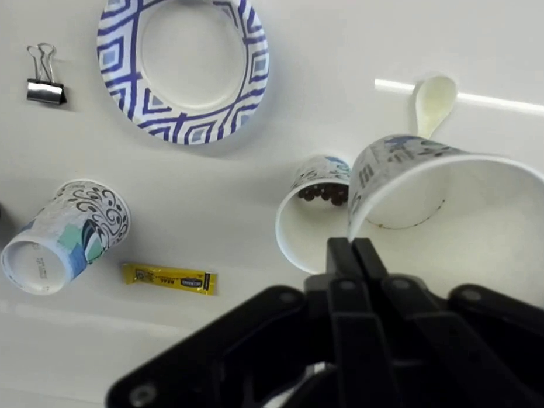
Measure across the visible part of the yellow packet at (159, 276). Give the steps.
True size ≈ 11.2 cm
Edges: (122, 272), (215, 284)
Size in pixels = √((215 − 122)² + (284 − 272)²) = 94 px
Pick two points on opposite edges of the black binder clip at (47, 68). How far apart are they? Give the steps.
True size ≈ 5.6 cm
Edges: (47, 43), (47, 103)
Size in pixels = 103 − 43 = 60 px
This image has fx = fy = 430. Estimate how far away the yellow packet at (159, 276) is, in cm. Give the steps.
Distance = focal length × true size ÷ size in pixels = 430 × 11.2 ÷ 94 = 51.2 cm
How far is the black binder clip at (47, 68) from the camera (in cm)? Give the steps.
Distance = focal length × true size ÷ size in pixels = 430 × 5.6 ÷ 60 = 40.1 cm
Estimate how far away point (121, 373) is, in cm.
59.5
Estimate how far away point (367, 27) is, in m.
0.382
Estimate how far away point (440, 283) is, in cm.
21.8
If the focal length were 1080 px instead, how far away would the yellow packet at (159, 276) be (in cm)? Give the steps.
Distance = focal length × true size ÷ size in pixels = 1080 × 11.2 ÷ 94 = 128.7 cm
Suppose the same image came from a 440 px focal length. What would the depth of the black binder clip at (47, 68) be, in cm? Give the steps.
Distance = focal length × true size ÷ size in pixels = 440 × 5.6 ÷ 60 = 41.1 cm
